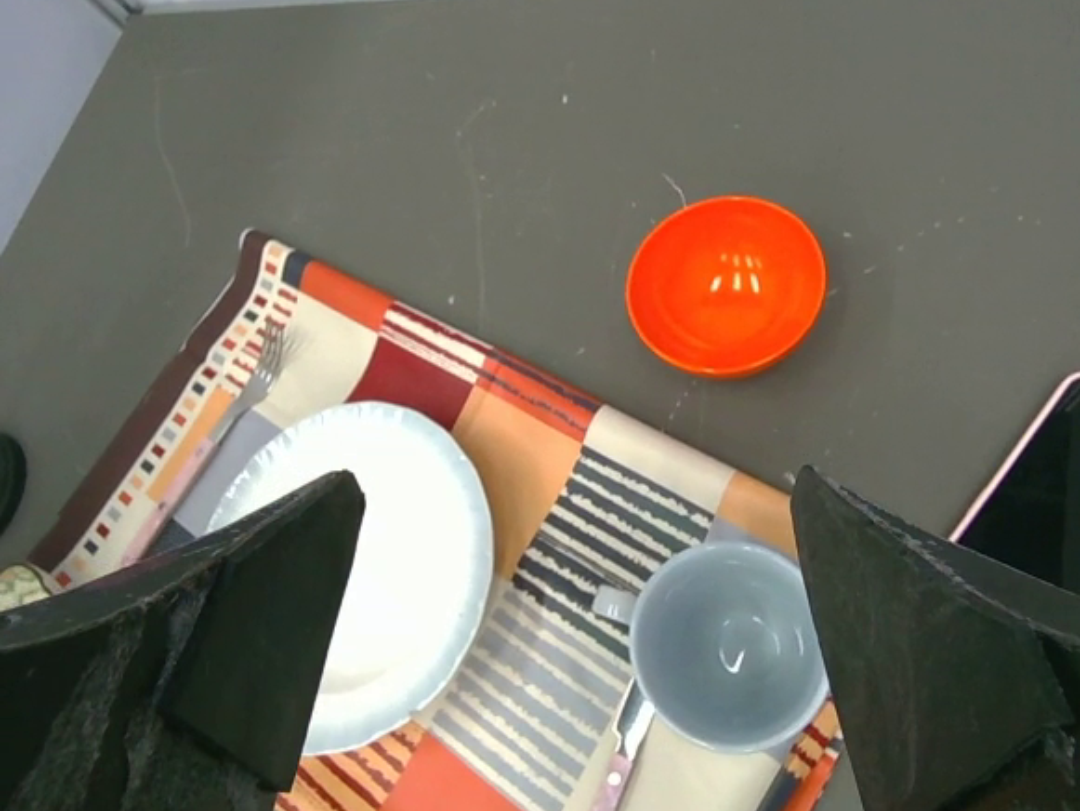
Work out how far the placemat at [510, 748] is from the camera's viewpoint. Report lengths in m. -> Around 0.408 m.
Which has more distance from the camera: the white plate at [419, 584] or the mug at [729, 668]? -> The white plate is deeper.
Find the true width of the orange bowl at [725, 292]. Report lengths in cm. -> It's about 11.3 cm across.
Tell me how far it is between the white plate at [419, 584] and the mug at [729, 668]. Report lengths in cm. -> Just about 19.4 cm.
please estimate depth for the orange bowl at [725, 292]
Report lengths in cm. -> Maybe 44.1 cm.
